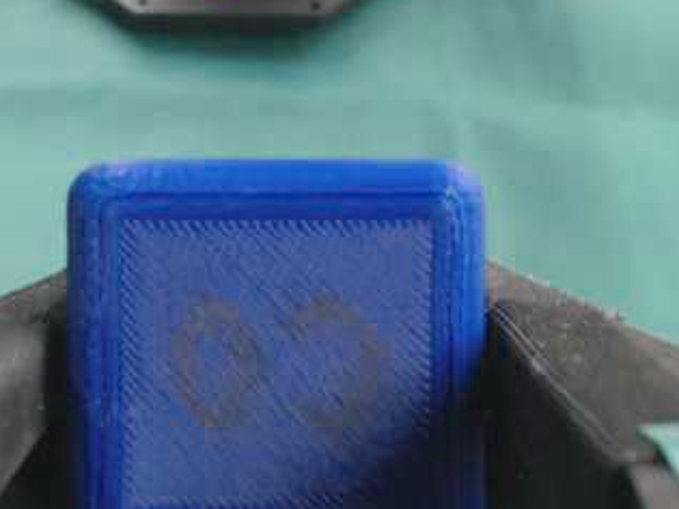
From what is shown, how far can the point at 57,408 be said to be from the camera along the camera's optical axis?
0.142 m

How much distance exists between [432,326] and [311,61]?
494mm

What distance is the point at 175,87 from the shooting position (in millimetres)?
609

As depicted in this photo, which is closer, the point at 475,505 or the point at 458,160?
the point at 475,505

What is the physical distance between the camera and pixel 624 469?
0.350ft

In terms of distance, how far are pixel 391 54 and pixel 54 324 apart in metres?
0.505

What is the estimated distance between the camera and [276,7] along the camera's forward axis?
0.622 meters

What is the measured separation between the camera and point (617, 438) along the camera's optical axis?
108mm

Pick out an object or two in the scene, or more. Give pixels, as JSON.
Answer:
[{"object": "block", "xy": [276, 384]}]

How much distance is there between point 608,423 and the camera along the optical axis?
11.1cm

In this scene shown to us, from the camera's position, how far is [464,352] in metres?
0.143

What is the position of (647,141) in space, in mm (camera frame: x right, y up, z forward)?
(136, 50, 614)

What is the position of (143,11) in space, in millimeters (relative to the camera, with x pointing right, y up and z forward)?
(-88, 109, 613)

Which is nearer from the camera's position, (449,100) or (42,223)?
(42,223)

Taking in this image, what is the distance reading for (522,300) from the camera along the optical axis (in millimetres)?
149

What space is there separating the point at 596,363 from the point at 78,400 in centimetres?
5.2

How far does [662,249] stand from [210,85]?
0.681 ft

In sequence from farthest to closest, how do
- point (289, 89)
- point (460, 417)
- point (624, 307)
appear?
point (289, 89) → point (624, 307) → point (460, 417)
